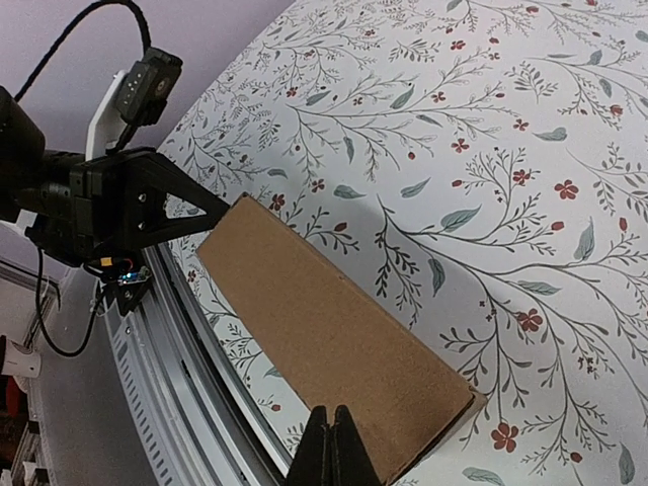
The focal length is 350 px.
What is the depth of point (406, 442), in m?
0.108
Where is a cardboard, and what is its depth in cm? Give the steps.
Position in the image: (331, 341)
Opposite edges: (284, 378), (367, 296)
Apparent size = √((367 - 284)² + (378 - 296)²) = 117 px
True size ≈ 5.0 cm
Depth = focal length × true size / apparent size = 350 × 5.0 / 117 = 15.0 cm
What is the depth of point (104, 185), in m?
0.193
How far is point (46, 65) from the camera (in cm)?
38.4
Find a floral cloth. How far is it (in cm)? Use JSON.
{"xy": [453, 146], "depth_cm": 26.2}
